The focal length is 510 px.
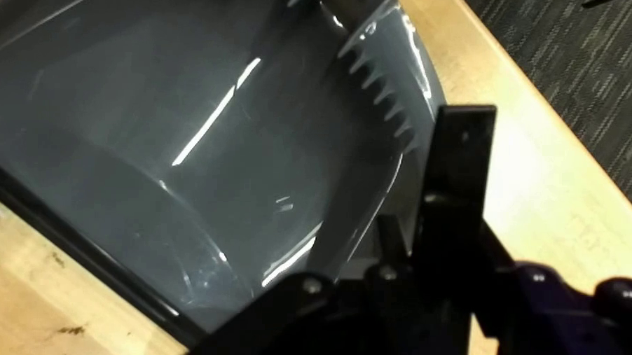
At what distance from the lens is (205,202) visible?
0.931 feet

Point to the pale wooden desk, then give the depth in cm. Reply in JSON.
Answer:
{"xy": [551, 154], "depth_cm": 32.3}

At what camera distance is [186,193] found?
282 millimetres

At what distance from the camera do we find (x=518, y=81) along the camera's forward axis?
317 millimetres

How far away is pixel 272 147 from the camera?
11.35 inches

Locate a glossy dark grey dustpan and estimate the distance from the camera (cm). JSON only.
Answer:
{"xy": [160, 127], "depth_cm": 27.8}

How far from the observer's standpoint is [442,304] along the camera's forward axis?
14.5 centimetres

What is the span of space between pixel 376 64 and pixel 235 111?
3.69 inches

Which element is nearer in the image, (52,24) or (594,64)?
(52,24)

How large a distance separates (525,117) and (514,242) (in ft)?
0.261

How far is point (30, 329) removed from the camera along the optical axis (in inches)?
11.19

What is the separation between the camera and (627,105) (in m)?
1.415

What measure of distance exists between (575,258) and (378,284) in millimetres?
263

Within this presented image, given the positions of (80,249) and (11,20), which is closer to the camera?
(11,20)

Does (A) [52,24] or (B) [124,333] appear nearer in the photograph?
(A) [52,24]

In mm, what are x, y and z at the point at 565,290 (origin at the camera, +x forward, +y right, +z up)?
(118, 59, -27)

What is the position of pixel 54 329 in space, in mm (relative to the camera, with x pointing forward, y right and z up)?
(286, -143, -84)

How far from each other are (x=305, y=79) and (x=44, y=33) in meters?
0.132

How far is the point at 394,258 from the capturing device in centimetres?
13.6
